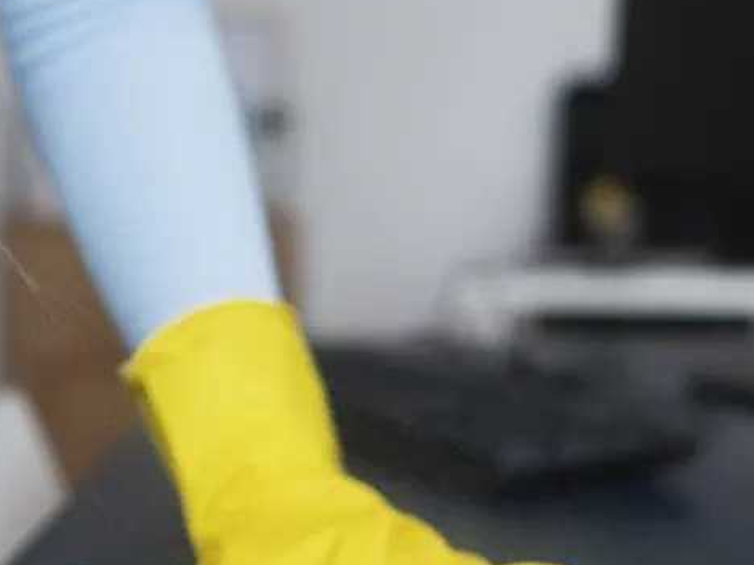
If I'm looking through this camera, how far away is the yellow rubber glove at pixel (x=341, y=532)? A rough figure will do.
104 centimetres.
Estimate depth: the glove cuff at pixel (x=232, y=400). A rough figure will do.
112 centimetres.
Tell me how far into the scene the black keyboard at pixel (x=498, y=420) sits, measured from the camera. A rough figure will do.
141 centimetres.
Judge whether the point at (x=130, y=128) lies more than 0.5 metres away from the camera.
Yes.
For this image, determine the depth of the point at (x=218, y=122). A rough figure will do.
117 centimetres.
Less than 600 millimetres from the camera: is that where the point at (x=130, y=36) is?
No.
